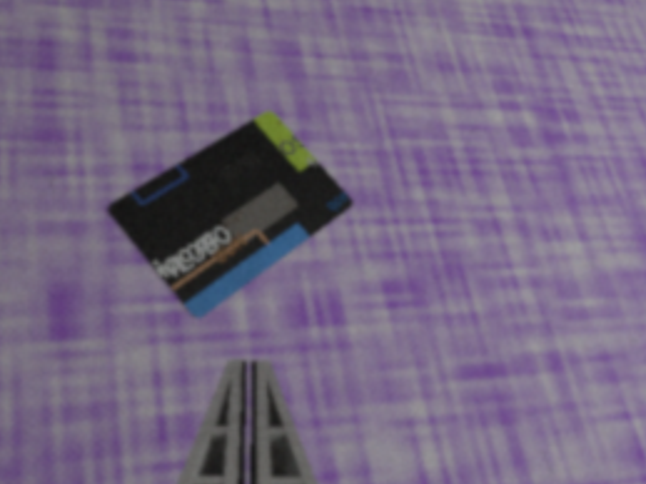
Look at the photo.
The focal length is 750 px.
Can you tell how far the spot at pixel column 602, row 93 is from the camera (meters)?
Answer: 0.396
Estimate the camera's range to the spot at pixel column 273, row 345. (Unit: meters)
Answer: 0.270
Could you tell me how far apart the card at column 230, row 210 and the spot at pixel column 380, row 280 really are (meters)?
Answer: 0.065
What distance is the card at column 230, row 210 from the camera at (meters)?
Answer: 0.286
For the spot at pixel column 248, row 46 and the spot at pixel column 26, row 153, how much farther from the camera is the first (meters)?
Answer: 0.060
